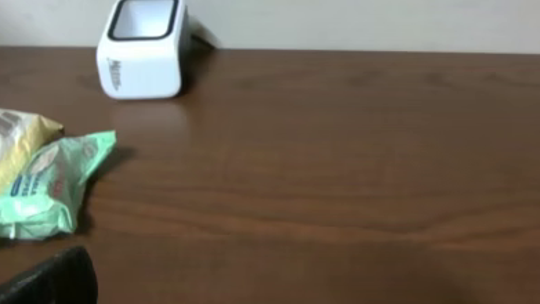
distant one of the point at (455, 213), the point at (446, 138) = the point at (446, 138)
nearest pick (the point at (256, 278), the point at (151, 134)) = the point at (256, 278)
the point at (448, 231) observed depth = 316 mm
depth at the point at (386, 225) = 326 mm
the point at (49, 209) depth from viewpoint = 327 mm
